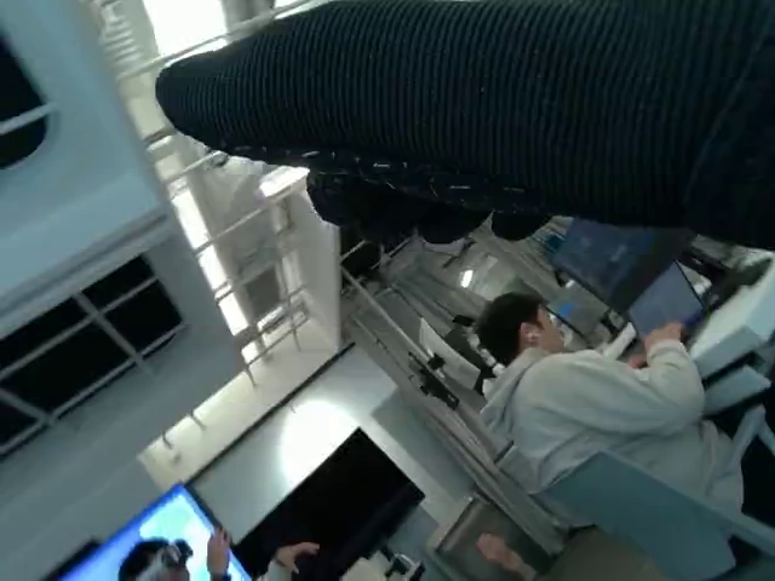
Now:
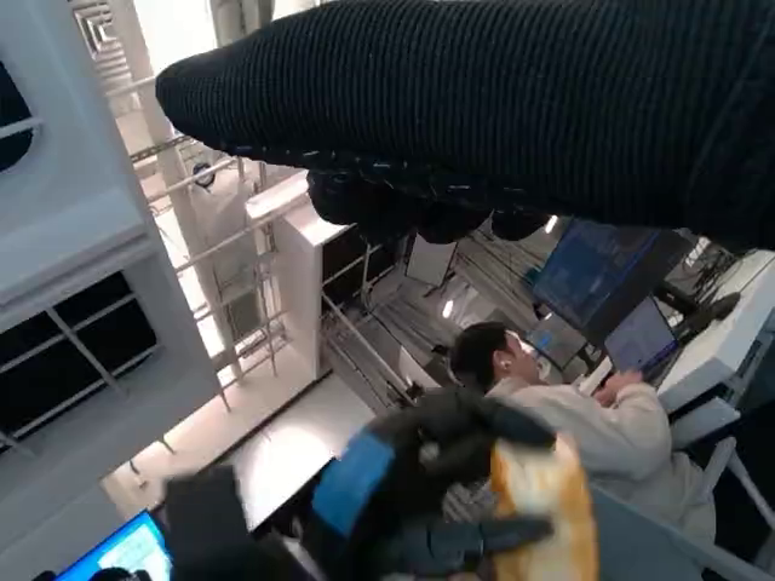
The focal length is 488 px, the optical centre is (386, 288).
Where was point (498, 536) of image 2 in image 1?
moved
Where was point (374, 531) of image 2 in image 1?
moved
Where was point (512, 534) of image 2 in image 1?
moved
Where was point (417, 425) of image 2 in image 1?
moved
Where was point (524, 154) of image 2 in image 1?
on the gripper
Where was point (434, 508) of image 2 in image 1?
moved
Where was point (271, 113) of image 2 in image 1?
on the gripper
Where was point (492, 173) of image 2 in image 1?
on the gripper
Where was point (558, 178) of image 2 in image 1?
on the gripper
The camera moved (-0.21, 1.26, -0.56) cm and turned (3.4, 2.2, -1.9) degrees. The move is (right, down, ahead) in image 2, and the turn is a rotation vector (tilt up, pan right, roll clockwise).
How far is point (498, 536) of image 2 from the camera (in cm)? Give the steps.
Same point in image 1: it moved, so can't triangulate
Estimated depth ≈ 20.5 cm
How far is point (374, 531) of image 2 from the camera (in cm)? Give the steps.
Same point in image 1: it moved, so can't triangulate
Estimated depth ≈ 21.4 cm
